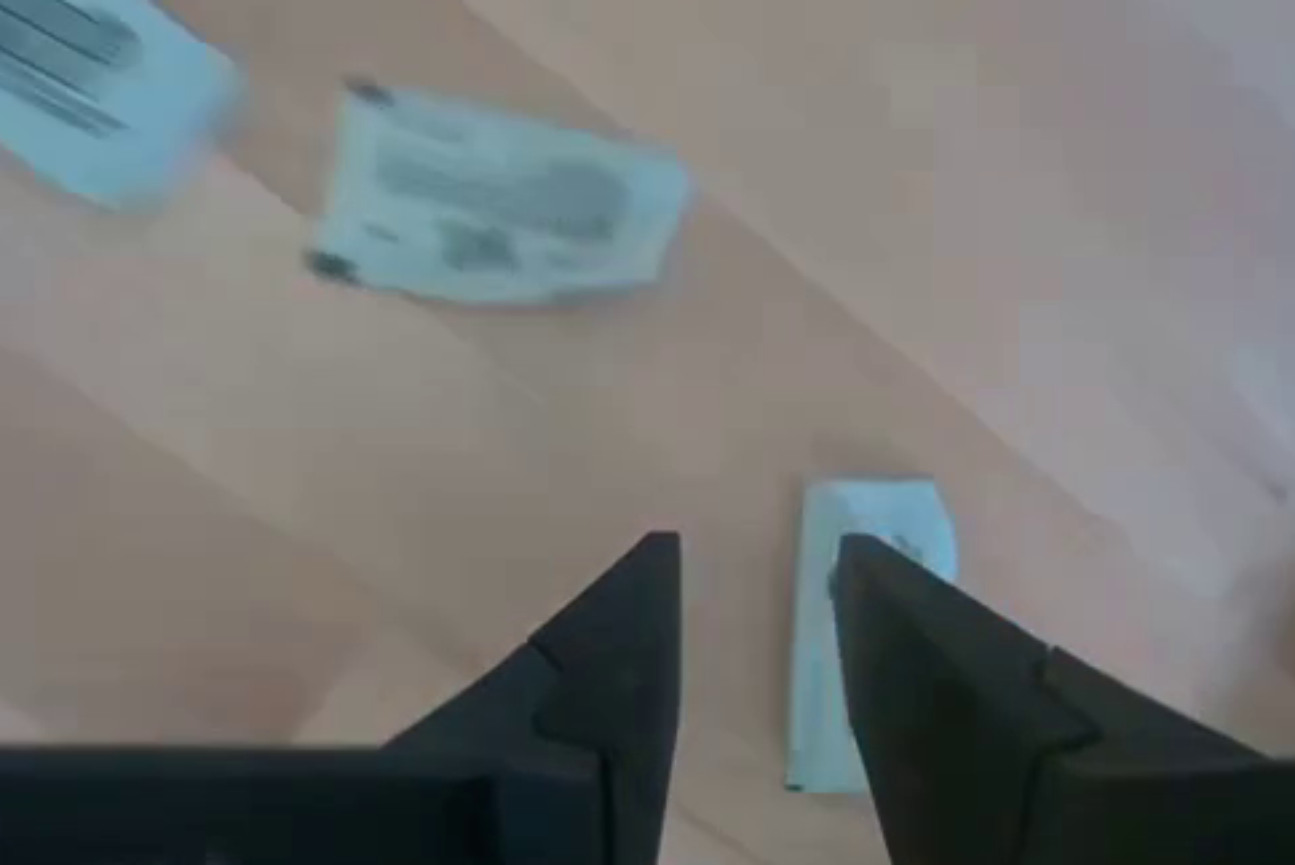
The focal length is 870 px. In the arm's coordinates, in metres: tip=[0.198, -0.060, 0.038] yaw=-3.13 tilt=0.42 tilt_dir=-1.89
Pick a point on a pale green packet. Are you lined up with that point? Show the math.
Pale green packet: at (496, 210)
Where the gripper would land: (706, 556)
Gap right in the picture: about -0.035 m
Gap up in the picture: about 0.057 m
Picture right, in the arm's axes = (cos(yaw), sin(yaw)) = (cos(-3.13), sin(-3.13)) = (-1.000, -0.012)
Picture up, in the arm's axes = (-sin(yaw), cos(yaw)) = (0.012, -1.000)
Move = gap right * picture right + gap up * picture up = -0.035 * (-1.000, -0.012) + 0.057 * (0.012, -1.000) = (0.036, -0.057) m
Target = tip + move = (0.198, -0.060) + (0.036, -0.057) = (0.234, -0.117) m
Distance to move = sqrt(0.036^2 + (-0.057)^2) = 0.067 m
Lined up (within 0.02 m)? 0.067 >= 0.02, so no
